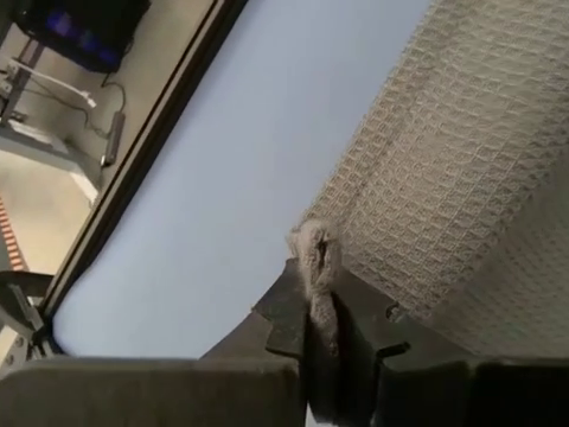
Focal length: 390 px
depth of the surface at x=285, y=239 - 22.5 centimetres
depth of the surface at x=231, y=191 - 25.8 centimetres
depth of the surface at x=17, y=142 - 182.5 centimetres
depth of the surface at x=306, y=69 - 25.1 centimetres
